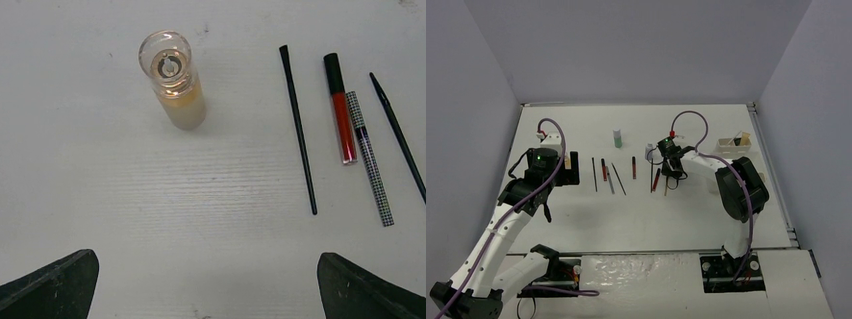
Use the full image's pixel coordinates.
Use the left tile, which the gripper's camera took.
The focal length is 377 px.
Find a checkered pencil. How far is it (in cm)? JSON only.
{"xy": [369, 158], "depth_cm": 34.3}
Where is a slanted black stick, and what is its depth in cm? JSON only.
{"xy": [407, 152], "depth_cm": 34.4}
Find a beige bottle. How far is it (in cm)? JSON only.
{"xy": [174, 88], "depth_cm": 26.1}
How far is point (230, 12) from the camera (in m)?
0.360
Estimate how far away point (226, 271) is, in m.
0.346
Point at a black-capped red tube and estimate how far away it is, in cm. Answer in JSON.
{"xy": [341, 109], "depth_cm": 34.1}
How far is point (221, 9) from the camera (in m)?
0.361
